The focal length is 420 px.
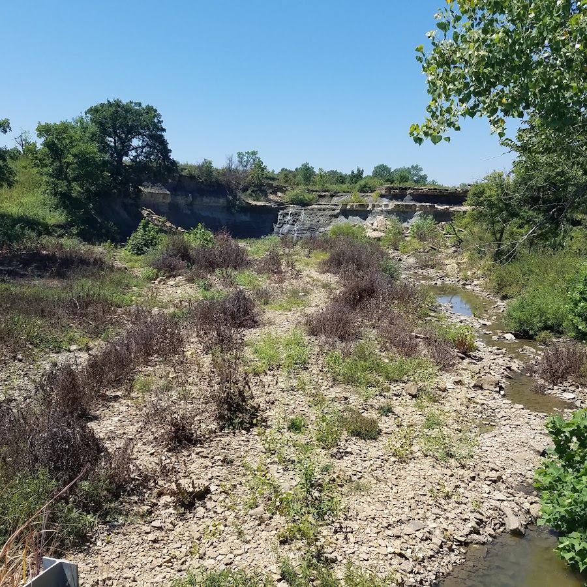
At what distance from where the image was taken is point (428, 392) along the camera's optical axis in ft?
25.1

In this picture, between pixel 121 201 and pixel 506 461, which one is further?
pixel 121 201

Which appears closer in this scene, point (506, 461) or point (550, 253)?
point (506, 461)

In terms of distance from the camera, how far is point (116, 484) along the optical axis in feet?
15.1

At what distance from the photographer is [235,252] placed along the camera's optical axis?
18.0 meters

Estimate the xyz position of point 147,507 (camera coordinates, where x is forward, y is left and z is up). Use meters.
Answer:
(4.48, 1.57, -2.30)

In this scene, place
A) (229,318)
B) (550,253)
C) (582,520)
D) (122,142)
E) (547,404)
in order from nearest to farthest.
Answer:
1. (582,520)
2. (547,404)
3. (229,318)
4. (550,253)
5. (122,142)

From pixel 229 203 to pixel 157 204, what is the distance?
561 cm

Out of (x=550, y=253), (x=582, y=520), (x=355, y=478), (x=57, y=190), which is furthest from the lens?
(x=57, y=190)

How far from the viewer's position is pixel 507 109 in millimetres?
4289

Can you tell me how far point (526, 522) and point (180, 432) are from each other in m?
4.40

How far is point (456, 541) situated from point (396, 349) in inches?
201

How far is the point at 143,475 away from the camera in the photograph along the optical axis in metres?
4.89

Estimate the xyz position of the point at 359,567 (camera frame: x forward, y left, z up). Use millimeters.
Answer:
(3936, -625, -2587)

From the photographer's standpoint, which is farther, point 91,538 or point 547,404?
point 547,404

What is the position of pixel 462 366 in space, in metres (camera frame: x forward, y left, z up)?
(9.11, -3.68, -1.59)

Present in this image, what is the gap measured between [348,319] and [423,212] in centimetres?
2278

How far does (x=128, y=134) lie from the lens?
23.3m

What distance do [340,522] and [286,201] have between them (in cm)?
3112

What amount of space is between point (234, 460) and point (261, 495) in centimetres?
74

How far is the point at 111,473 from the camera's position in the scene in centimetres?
460

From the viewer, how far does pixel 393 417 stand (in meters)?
6.84

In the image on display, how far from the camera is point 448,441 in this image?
6.23 metres
